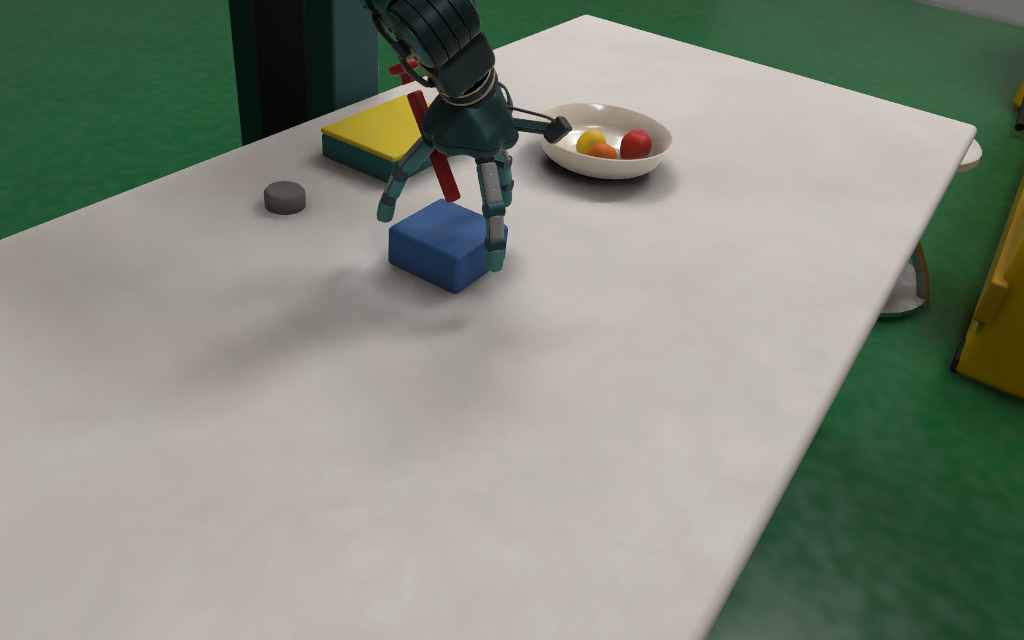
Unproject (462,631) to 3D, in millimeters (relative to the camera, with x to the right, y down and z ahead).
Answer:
(-35, 219, 586)

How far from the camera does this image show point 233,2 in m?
1.342

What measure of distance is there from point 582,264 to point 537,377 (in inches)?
8.86

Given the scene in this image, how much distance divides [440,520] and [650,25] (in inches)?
168.86

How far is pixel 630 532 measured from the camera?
0.673 m

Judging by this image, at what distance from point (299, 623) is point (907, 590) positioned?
4.615 feet

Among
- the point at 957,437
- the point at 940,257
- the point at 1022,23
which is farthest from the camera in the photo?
the point at 1022,23

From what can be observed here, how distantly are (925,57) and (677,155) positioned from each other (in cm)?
399.2

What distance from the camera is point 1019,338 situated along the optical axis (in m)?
2.051

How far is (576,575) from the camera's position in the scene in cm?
63.4

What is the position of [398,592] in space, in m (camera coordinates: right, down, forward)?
(-0.083, 0.198, 0.606)

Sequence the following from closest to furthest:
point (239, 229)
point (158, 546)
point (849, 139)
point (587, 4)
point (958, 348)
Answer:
point (158, 546) → point (239, 229) → point (849, 139) → point (958, 348) → point (587, 4)

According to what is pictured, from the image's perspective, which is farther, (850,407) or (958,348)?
(958,348)

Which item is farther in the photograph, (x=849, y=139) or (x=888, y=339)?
(x=888, y=339)

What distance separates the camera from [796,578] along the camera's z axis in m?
1.602

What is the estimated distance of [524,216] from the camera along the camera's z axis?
3.540 ft

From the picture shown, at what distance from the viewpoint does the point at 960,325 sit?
7.837 feet

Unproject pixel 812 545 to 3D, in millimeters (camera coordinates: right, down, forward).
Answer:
(603, 452, 1672)

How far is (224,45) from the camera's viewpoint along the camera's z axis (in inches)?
141.81

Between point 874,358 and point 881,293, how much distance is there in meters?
1.310

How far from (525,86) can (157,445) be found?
97.0cm

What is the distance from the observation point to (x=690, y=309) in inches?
37.15
